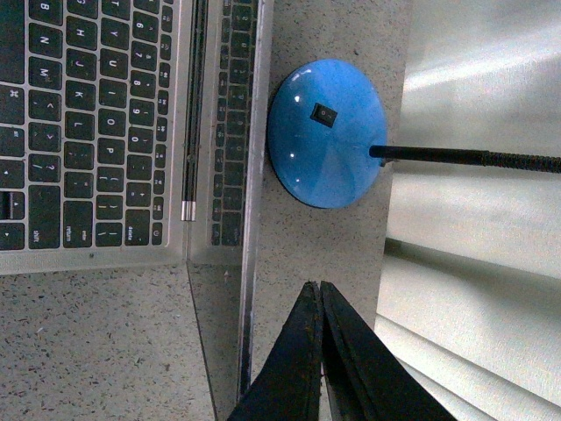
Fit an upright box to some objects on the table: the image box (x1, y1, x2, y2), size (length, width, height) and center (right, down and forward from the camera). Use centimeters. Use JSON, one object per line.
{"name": "blue round lid", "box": [267, 59, 387, 208], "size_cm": [13.4, 11.9, 3.4], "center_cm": [4.6, -7.1, 32.2]}

